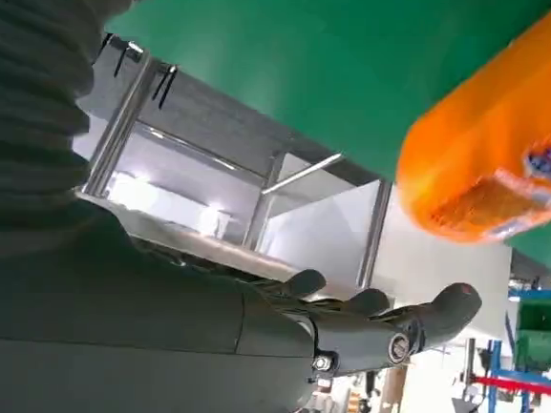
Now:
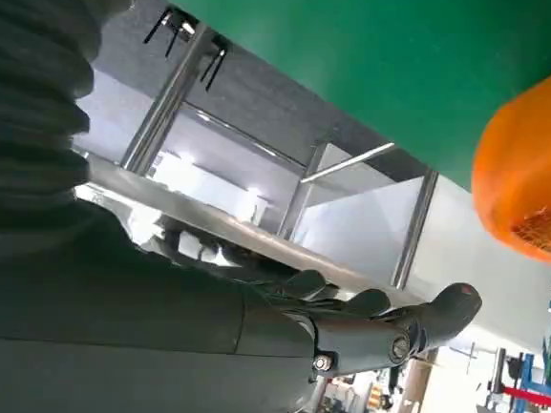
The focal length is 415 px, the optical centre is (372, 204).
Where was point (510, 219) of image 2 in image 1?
[427, 209]
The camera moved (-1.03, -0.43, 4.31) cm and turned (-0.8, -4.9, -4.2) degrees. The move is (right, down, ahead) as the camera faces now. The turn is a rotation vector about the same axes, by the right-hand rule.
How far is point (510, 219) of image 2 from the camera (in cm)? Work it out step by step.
Same point in image 1: (427, 209)
Lens distortion: small
Corrected for the turn = (427, 209) rotated by (0.8, 4.9, 4.2) degrees = (463, 209)
Disparity in x = 463 - 510 = -47 px
Pixels from centre = 463 - 372 = 91 px
Depth = (focal length * move right - pixels from centre * move ahead) / disparity = (415 * (-1.03) - 91 * 4.31) / (-47) = (-427.45 - 392.21) / (-47) = -819.66 / (-47) = 17.4 cm
